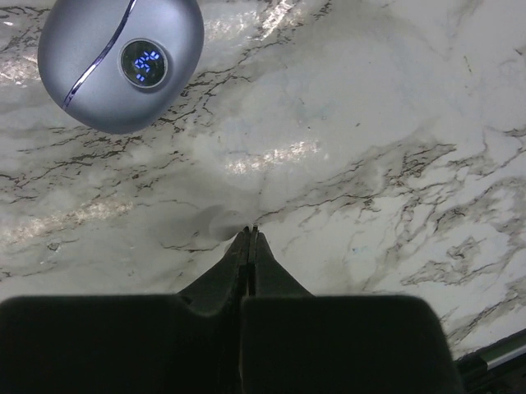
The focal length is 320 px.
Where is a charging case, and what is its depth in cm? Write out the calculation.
Position in the image: (123, 61)
Edge pixels: (39, 66), (196, 66)
Span in pixels = 196 − 39 = 157 px
True span ≈ 5.3 cm
Distance from the camera = focal length × true span / span in pixels = 320 × 5.3 / 157 = 10.8 cm
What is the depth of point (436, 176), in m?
0.21
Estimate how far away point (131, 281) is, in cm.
16.9
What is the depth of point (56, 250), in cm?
15.2
